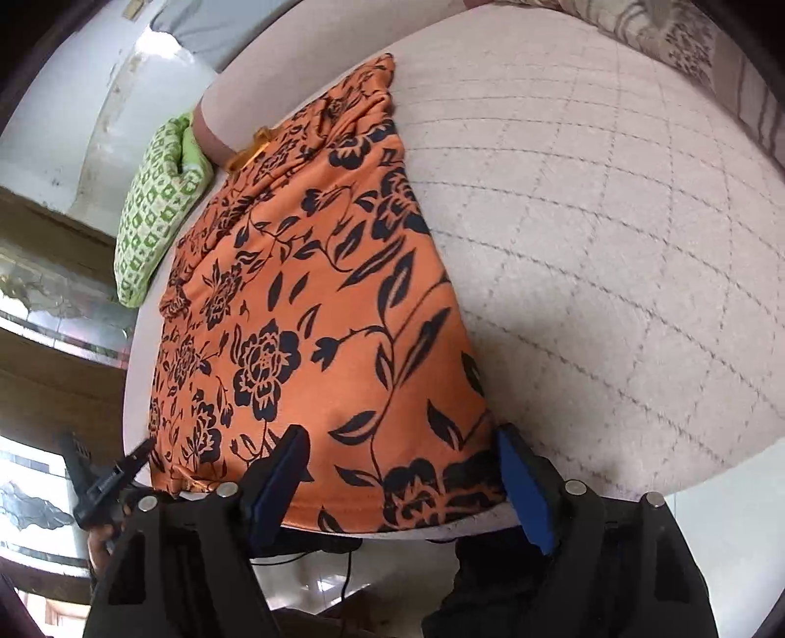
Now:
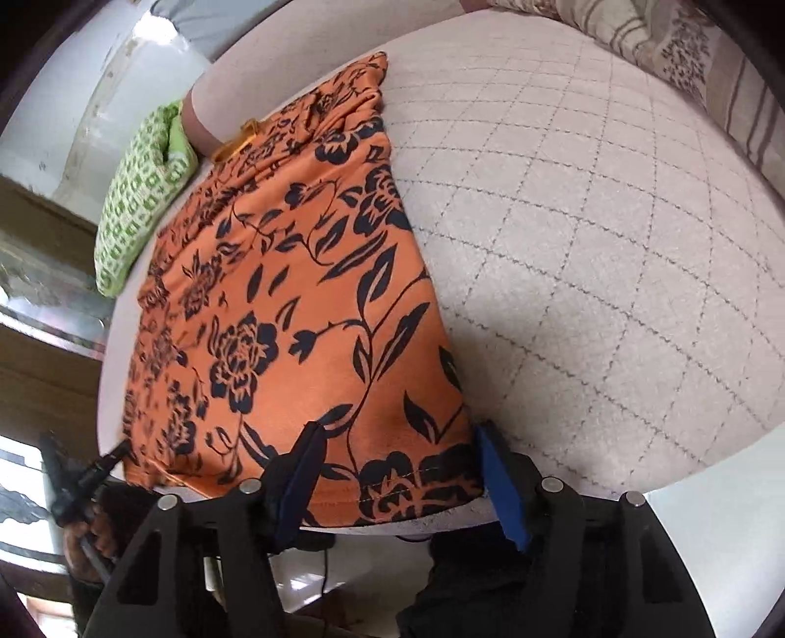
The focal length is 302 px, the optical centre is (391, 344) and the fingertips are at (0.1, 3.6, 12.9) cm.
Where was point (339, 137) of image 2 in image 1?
[352, 141]
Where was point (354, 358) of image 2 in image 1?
[377, 364]
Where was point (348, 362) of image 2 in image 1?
[370, 369]
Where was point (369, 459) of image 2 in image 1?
[392, 466]
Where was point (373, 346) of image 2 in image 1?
[395, 353]
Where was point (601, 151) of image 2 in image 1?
[615, 144]
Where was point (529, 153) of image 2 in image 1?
[544, 149]
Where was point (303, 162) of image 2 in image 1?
[317, 168]
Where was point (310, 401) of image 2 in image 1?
[333, 408]
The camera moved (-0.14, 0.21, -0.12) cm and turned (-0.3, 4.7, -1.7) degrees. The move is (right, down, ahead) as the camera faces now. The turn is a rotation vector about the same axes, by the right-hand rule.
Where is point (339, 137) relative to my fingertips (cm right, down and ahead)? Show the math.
In image 1: (352, 141)
Lens distortion: too large to triangulate
Depth ≈ 20.7 cm
Right of the camera ≈ -4.4 cm
Down from the camera ≈ -17.4 cm
From the fingertips = (right, down, depth) − fingertips = (-4.4, -17.4, 20.7) − (0.1, 3.6, 12.9) = (-4.5, -21.0, 7.8) cm
Between the fingers? no
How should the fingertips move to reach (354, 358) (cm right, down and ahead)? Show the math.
In image 1: (377, 364)
Lens distortion: small
Without the rotation = (377, 364) rotated by (0.3, -4.7, 1.7) degrees = (351, 362)
Shift in y = 362 − 358 = 4 px, too small to triangulate
Depth ≈ 14.0 cm
Right of the camera = (x − centre x) × depth ÷ focal length = (354 − 391) × 14.0 ÷ 302 = -1.7 cm
Down from the camera = (y − centre y) × depth ÷ focal length = (358 − 344) × 14.0 ÷ 302 = 0.6 cm
From the fingertips = (right, down, depth) − fingertips = (-1.7, 0.6, 14.0) − (0.1, 3.6, 12.9) = (-1.8, -3.0, 1.1) cm
Between the fingers? no
